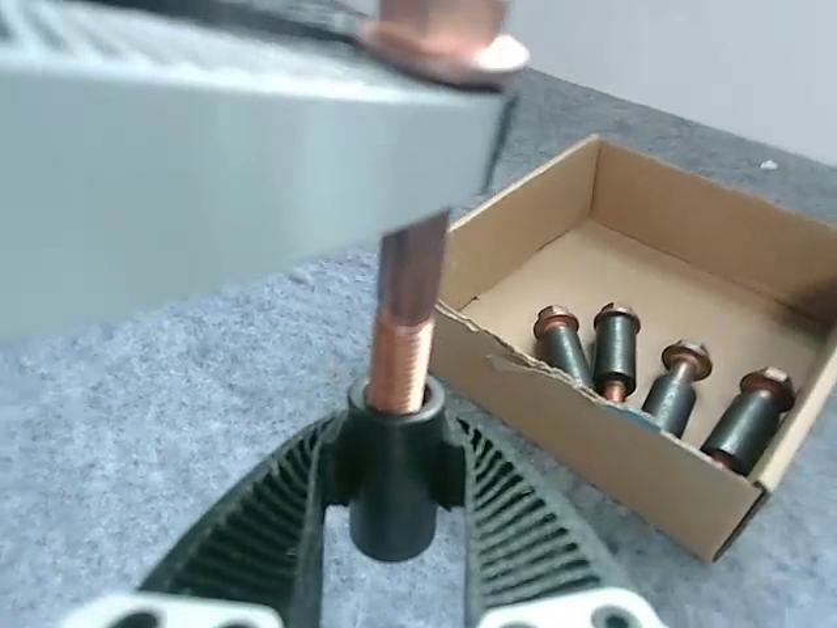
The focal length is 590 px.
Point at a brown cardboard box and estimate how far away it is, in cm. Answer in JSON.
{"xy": [719, 268], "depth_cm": 30.5}
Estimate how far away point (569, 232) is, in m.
0.340
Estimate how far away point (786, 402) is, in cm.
23.7
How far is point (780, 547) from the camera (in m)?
0.207
